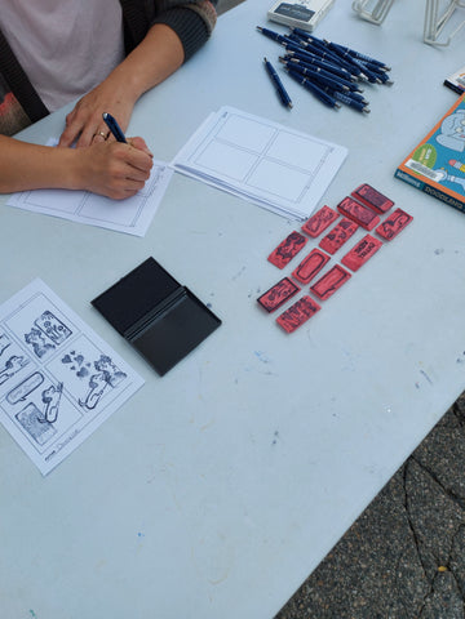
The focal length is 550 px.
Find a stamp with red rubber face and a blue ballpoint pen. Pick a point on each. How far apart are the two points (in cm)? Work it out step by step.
Stamp with red rubber face: pixel (297, 314), depth ≈ 76.6 cm
Blue ballpoint pen: pixel (318, 63), depth ≈ 98.4 cm
Offset across the image ≈ 45.1 cm
Depth offset = 98.4 - 76.6 = 21.8 cm
Straight-line distance = √(offset across the image² + depth offset²) = √(45.1² + 21.8²) = 50.1 cm
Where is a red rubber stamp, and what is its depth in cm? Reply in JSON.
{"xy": [358, 213], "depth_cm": 83.7}
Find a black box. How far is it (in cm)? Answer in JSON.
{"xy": [156, 315], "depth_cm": 77.5}
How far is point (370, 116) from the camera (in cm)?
94.0
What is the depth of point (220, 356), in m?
0.747
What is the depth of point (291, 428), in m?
0.702
